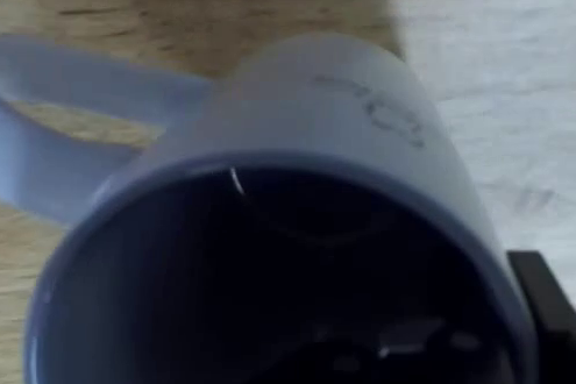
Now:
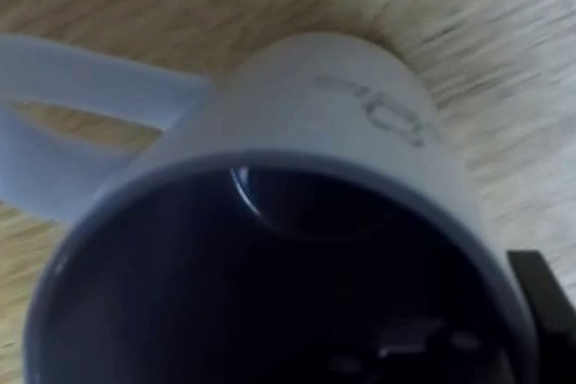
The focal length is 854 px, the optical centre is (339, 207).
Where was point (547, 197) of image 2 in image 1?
out of view
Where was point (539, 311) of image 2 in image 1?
on the gripper
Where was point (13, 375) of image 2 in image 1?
out of view
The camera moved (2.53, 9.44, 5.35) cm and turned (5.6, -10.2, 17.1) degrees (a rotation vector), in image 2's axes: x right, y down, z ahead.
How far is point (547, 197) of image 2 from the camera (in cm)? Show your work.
In image 1: out of view, so can't triangulate
Estimated depth ≈ 26.3 cm
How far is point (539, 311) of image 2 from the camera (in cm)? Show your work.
In image 1: it moves with the camera, so can't triangulate
Estimated depth ≈ 14.2 cm
